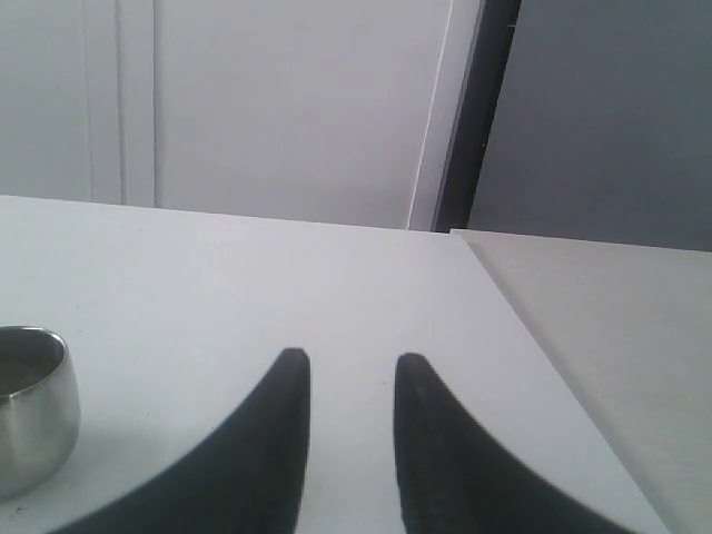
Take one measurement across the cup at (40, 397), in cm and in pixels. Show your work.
Physical size ≈ 9.1 cm
Edges: (40, 328), (40, 482)
Size in the image = 482 − 328 = 154 px
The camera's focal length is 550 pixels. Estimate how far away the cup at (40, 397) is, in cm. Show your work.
Depth = focal length × physical size / size in the image = 550 × 9.1 / 154 = 32.5 cm
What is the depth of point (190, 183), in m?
0.925
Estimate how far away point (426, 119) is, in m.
0.907
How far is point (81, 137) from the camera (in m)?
0.884
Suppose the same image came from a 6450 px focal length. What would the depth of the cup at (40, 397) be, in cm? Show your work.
Depth = focal length × physical size / size in the image = 6450 × 9.1 / 154 = 381.1 cm
